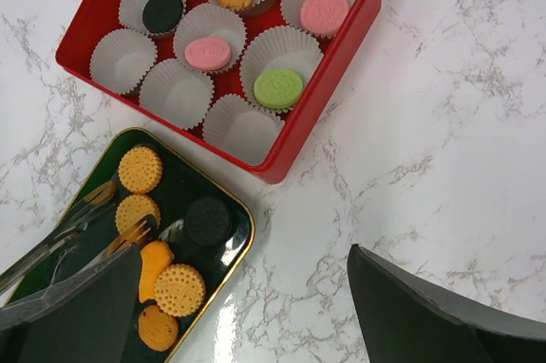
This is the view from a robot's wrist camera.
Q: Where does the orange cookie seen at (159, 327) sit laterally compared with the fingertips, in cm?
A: Looks like 8.1 centimetres to the left.
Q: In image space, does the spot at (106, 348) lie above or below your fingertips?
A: The spot at (106, 348) appears below the fingertips in the photo.
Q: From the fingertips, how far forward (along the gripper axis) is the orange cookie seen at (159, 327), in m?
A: 0.058 metres along the approach axis.
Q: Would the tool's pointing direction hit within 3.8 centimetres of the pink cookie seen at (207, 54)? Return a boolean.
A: False
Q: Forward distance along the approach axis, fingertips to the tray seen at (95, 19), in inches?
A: 12.0 inches or so.
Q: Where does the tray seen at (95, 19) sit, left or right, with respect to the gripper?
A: Pretty sure it's left.
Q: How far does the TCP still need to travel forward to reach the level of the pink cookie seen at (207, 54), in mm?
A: 260 millimetres ahead.
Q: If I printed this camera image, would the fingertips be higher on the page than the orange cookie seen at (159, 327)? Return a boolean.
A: True.
